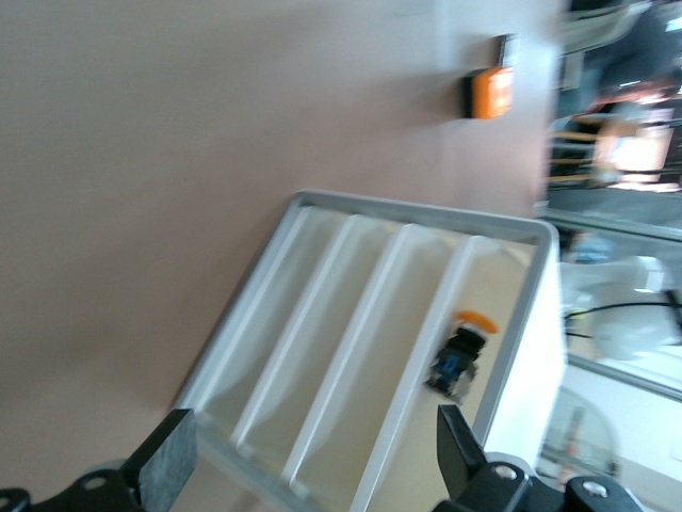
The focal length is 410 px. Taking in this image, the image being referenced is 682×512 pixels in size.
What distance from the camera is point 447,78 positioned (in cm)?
73.2

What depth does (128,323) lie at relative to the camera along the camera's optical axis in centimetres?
36.2

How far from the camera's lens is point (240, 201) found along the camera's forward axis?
0.429 meters

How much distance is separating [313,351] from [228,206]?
0.169 metres

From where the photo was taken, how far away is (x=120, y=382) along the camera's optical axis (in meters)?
0.369

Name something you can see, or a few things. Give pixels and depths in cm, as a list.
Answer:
- orange cap (476, 320): 36.8 cm

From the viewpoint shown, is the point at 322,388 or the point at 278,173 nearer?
the point at 322,388

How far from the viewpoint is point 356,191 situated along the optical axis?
58.8 cm

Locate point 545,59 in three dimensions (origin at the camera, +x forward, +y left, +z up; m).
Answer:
(1.179, -0.578, 0.580)

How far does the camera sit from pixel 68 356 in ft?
1.078

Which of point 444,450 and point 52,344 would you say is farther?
point 52,344

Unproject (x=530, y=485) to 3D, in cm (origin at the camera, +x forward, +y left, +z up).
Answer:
(10.1, -4.6, -5.5)

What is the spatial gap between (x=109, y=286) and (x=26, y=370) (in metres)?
0.082

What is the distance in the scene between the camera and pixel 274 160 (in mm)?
455

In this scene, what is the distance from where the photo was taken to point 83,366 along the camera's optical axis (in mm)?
339

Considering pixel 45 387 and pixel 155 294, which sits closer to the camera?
pixel 45 387

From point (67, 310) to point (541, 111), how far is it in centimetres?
135.7

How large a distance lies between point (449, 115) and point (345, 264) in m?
0.475
